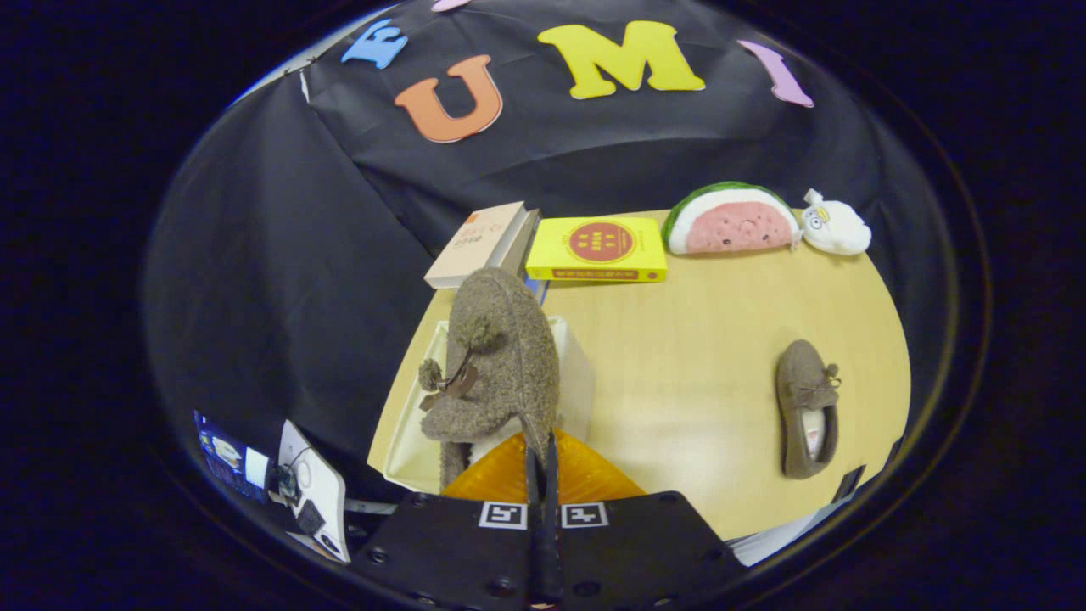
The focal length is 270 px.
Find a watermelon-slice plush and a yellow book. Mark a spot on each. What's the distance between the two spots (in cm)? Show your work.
Watermelon-slice plush: pixel (733, 217), depth ≈ 39.0 cm
Yellow book: pixel (605, 249), depth ≈ 50.8 cm
Difference in the image plane ≈ 23.7 cm
Depth difference = 50.8 - 39.0 = 11.8 cm
Straight-line distance = sqrt(difference in the image plane^2 + depth difference^2) = sqrt(23.7^2 + 11.8^2) = 26.5 cm
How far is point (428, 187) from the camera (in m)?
0.761
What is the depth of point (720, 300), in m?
0.416
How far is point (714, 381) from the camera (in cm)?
33.6
